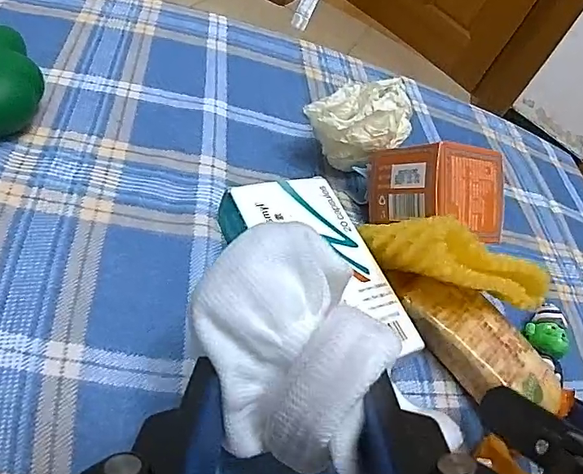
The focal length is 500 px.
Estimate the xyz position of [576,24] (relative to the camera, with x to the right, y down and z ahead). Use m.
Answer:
(0.924, -0.698, 1.337)

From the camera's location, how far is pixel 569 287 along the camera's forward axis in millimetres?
286

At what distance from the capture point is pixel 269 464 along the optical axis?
156 millimetres

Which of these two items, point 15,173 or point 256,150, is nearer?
point 15,173

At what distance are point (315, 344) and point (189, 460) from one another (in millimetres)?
39

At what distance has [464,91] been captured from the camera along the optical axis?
71.78 inches

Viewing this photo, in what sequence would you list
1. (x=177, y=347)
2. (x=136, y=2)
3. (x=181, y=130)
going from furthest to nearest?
(x=136, y=2) > (x=181, y=130) > (x=177, y=347)

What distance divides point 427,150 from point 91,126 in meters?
0.15

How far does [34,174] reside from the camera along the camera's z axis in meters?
0.19

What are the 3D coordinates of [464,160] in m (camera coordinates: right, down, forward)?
(0.076, -0.033, 0.209)

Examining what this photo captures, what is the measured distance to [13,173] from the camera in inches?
7.40

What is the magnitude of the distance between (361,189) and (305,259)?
15.3cm

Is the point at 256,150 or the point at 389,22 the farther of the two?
the point at 389,22

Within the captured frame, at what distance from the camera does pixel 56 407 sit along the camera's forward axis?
14.1cm

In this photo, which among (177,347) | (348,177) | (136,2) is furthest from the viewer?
(136,2)

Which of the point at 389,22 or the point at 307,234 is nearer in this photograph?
the point at 307,234

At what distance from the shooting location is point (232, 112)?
26.6cm

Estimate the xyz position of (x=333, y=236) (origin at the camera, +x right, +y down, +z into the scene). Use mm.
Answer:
(17, 0, 205)

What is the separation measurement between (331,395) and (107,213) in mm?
133

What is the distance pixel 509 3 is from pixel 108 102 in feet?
5.87

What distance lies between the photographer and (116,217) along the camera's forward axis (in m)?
0.20

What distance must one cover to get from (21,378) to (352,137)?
17.8cm

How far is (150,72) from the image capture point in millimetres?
262
